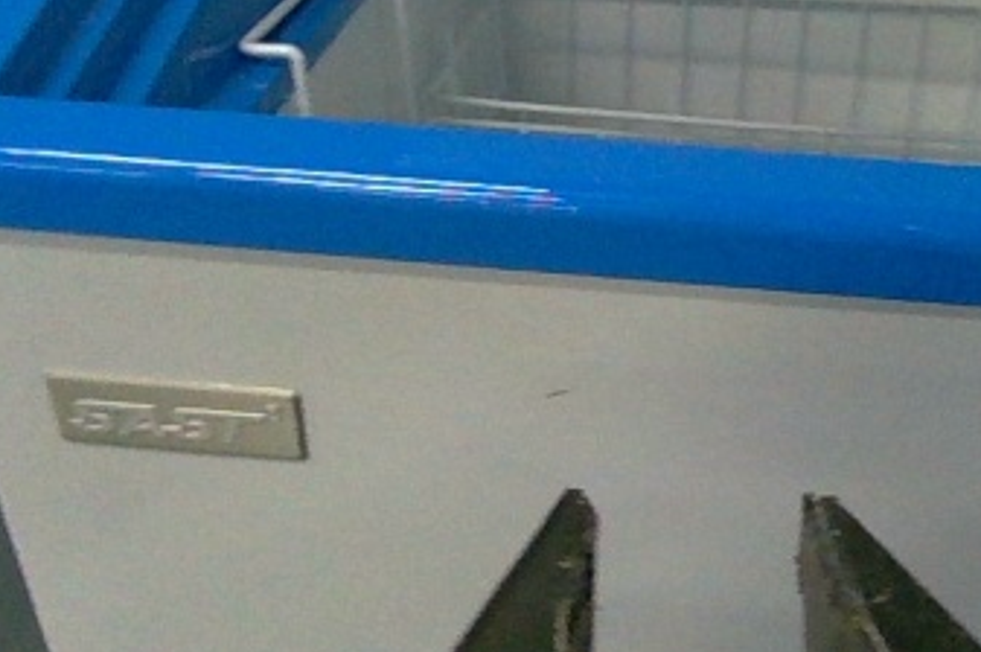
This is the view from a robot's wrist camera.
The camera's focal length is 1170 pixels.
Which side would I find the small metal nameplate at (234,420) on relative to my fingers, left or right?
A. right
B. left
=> B. left
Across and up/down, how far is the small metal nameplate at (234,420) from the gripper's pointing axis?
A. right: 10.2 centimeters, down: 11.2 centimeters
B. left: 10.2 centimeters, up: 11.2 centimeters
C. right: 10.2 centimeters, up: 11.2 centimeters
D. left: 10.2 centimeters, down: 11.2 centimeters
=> D. left: 10.2 centimeters, down: 11.2 centimeters
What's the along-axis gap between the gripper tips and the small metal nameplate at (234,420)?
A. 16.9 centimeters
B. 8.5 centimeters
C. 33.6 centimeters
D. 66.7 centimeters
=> A. 16.9 centimeters
